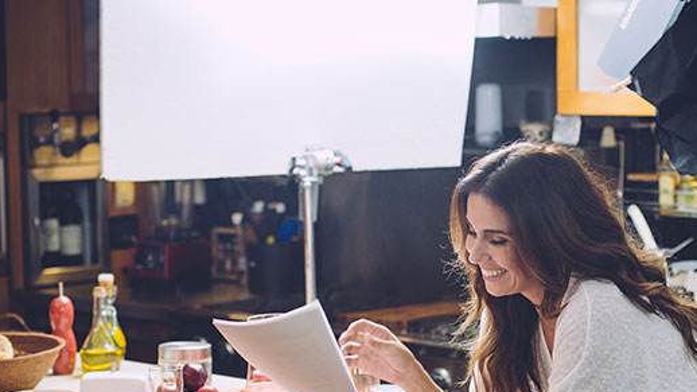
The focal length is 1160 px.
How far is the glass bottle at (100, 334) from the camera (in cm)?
307.2
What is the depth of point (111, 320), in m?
3.08
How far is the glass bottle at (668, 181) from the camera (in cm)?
411.3
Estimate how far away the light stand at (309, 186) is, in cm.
275.2
